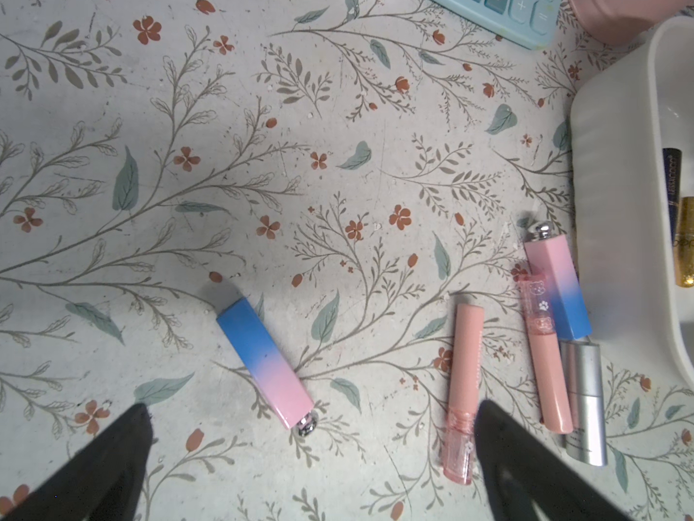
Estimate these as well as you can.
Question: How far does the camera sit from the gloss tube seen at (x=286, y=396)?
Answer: About 18 cm

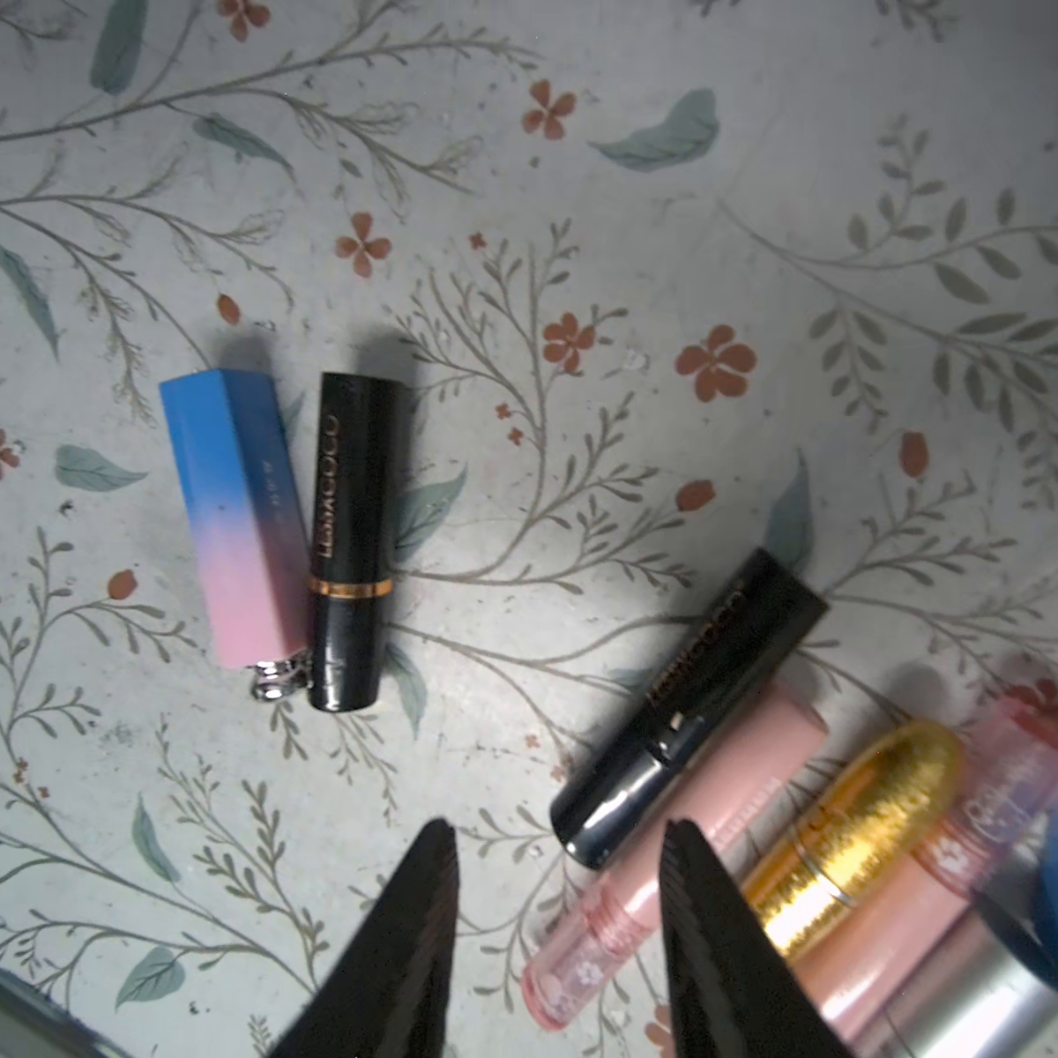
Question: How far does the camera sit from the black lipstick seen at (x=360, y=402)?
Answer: About 14 cm

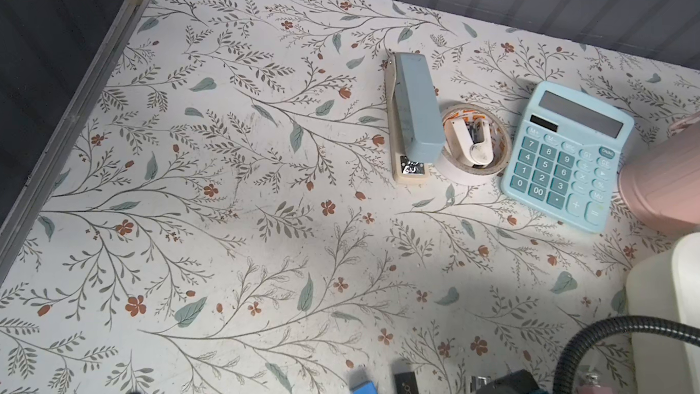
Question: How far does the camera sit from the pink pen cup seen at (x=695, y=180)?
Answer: About 34 cm

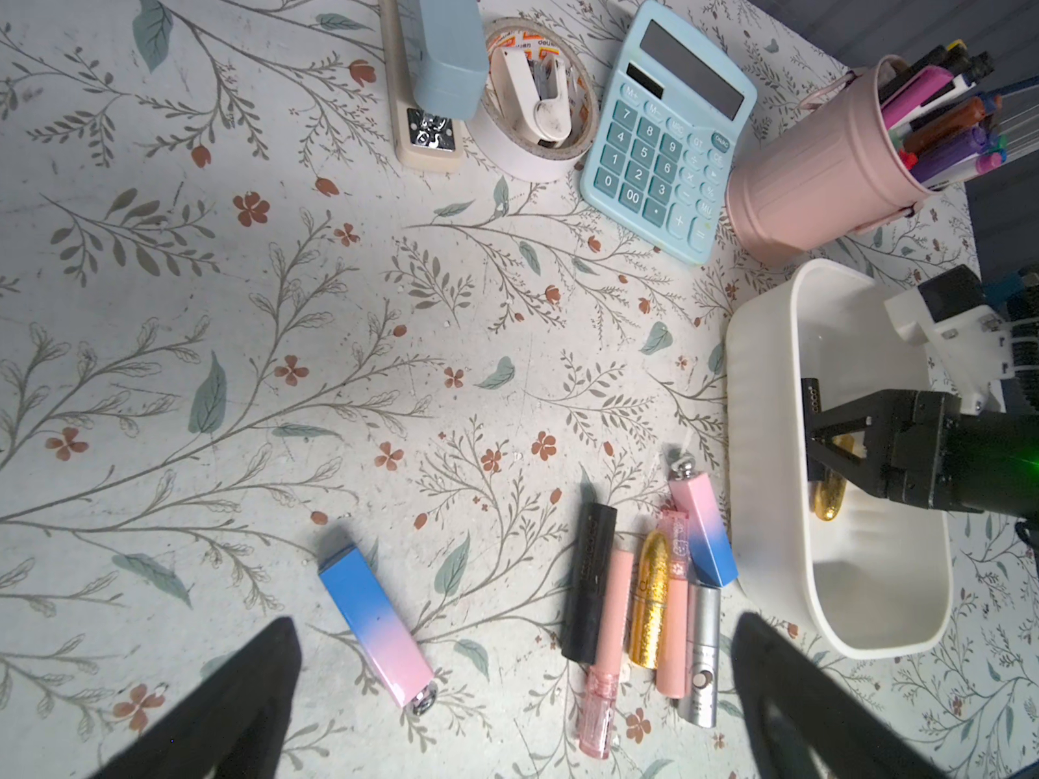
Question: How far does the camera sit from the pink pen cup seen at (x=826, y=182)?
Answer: About 31 cm

